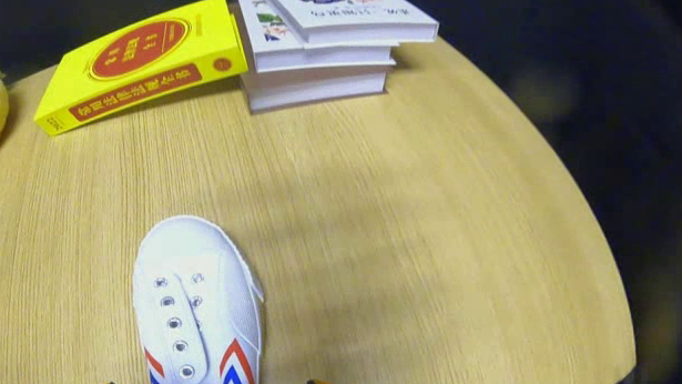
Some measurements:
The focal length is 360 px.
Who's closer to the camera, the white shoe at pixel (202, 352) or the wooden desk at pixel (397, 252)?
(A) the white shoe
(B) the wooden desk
A
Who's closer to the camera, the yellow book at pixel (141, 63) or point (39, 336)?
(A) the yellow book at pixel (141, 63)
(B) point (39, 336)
B
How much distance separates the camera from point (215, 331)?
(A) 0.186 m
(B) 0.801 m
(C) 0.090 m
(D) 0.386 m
A
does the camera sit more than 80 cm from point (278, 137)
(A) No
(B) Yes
A
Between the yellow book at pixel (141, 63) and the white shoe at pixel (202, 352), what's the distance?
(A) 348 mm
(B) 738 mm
A
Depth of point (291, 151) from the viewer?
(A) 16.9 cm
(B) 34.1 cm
B
